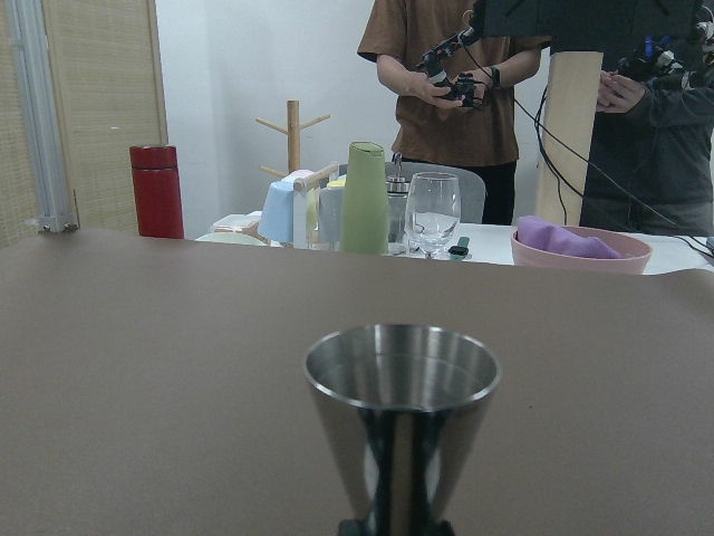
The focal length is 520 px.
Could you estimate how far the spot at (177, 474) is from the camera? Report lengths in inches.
Looks like 10.8 in.
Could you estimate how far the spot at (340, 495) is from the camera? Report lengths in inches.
Looks like 10.3 in.
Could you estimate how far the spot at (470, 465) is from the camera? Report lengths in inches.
Looks like 11.2 in.
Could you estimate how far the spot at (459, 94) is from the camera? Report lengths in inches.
Looks like 57.6 in.
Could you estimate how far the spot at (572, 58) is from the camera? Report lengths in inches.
Looks like 42.3 in.
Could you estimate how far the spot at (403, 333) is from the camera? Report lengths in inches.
Looks like 5.7 in.
